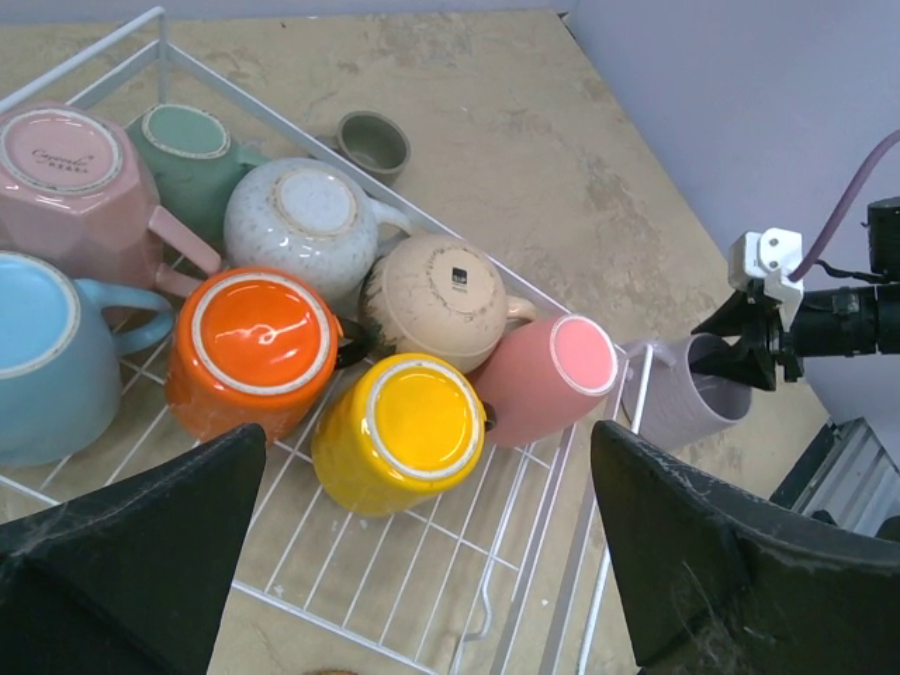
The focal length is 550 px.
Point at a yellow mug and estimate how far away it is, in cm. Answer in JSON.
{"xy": [398, 439], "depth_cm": 30.0}
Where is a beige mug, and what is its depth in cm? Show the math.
Pixel: (432, 298)
Opposite edges: (391, 251), (483, 360)
Apparent size = sqrt((483 - 391)^2 + (360 - 251)^2) = 143 px
Physical size: about 9.4 cm
Distance = focal length * physical size / apparent size = 550 * 9.4 / 143 = 36.2 cm
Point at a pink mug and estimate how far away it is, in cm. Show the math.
Pixel: (549, 373)
Opposite edges: (528, 325), (562, 428)
Apparent size = sqrt((562 - 528)^2 + (428 - 325)^2) = 108 px
Physical size: about 7.4 cm
Distance = focal length * physical size / apparent size = 550 * 7.4 / 108 = 37.7 cm
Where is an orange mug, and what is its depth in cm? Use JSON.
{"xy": [258, 352], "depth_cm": 28.1}
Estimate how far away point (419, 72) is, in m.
0.620
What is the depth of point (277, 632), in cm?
35.0
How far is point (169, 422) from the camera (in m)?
0.367
